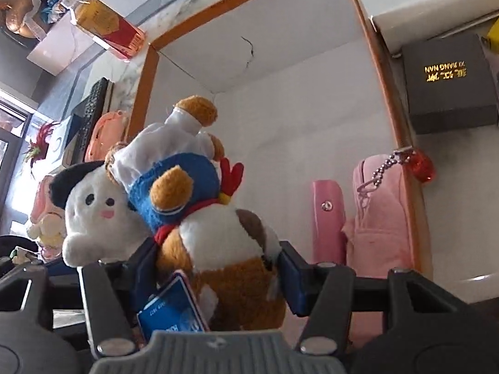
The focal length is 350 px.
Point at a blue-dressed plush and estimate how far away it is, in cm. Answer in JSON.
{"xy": [197, 166], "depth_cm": 13.5}
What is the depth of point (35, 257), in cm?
86.4
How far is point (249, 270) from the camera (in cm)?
10.8
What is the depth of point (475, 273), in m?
0.184
